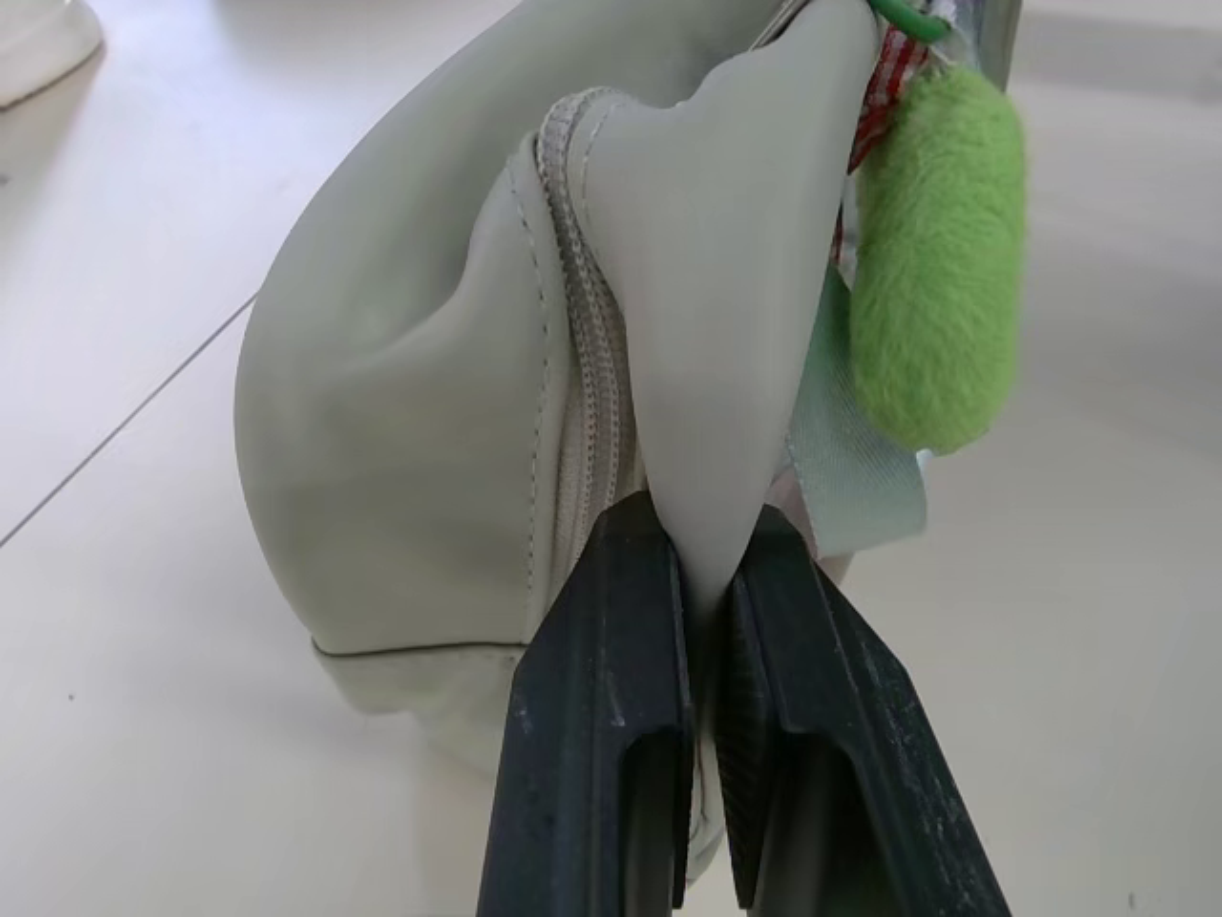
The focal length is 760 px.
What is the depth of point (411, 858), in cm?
17.9
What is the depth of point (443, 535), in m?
0.115
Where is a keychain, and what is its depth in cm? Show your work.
Pixel: (940, 270)
Edge pixels: (862, 227), (1024, 227)
Apparent size = 1024 - 862 = 162 px
True size ≈ 2.2 cm
Depth = focal length * true size / apparent size = 760 * 2.2 / 162 = 10.3 cm
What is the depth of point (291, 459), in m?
0.111
